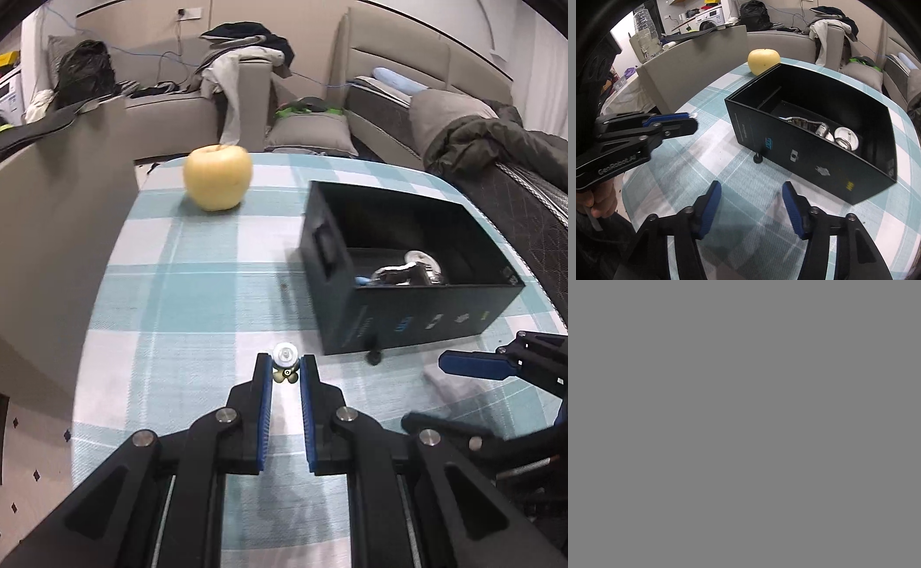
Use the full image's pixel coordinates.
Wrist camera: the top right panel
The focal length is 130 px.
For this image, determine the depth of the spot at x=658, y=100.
32.1 cm
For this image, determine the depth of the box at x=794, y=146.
11.0 cm
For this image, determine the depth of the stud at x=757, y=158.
15.5 cm
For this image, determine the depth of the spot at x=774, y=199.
13.1 cm
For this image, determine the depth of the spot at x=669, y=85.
25.6 cm
